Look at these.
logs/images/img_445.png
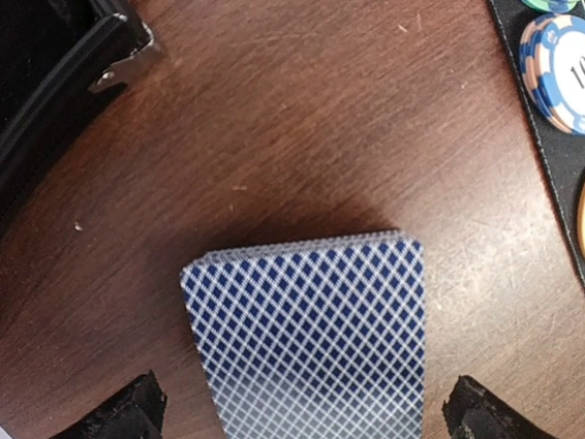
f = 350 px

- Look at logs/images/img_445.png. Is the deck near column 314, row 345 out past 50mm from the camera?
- Yes.
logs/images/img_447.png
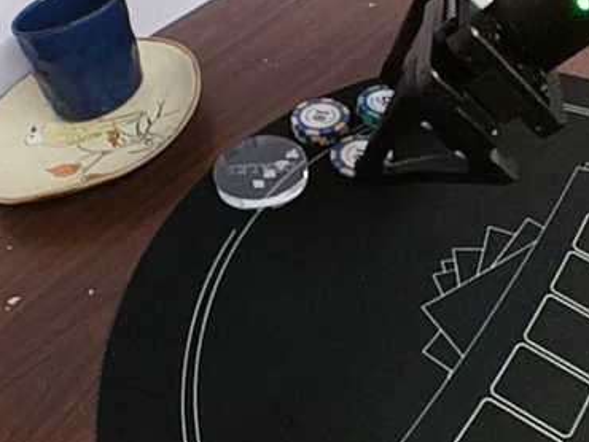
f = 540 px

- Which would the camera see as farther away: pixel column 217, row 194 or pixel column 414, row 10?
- My answer is pixel column 217, row 194.
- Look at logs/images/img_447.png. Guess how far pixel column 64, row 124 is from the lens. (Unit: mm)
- I'd say 396mm.
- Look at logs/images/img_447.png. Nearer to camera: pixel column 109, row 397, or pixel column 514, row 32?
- It's pixel column 514, row 32.
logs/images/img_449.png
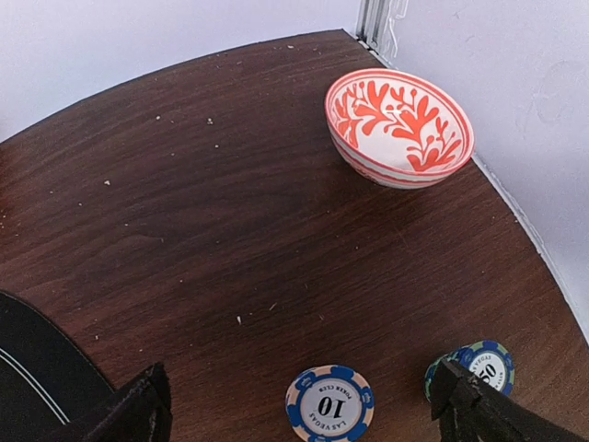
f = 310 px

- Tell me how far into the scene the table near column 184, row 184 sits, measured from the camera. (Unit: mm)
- 244mm from the camera.
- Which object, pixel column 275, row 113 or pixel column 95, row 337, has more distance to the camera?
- pixel column 275, row 113
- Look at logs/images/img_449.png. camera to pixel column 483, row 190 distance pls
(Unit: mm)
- Depth: 252mm.
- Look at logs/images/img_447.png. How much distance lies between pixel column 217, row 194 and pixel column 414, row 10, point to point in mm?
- They're about 165mm apart.
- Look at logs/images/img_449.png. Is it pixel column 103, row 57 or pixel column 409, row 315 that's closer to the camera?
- Pixel column 409, row 315 is in front.
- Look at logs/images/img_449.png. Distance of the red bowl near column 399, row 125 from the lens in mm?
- It's about 257mm away.
